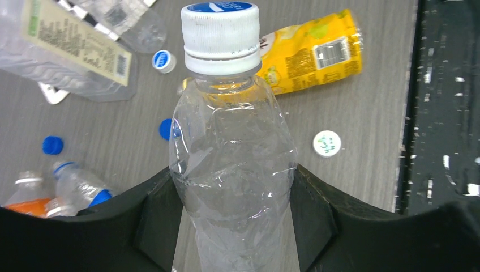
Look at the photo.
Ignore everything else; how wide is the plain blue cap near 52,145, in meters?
0.03 m.

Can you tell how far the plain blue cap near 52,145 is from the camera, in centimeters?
39 cm.

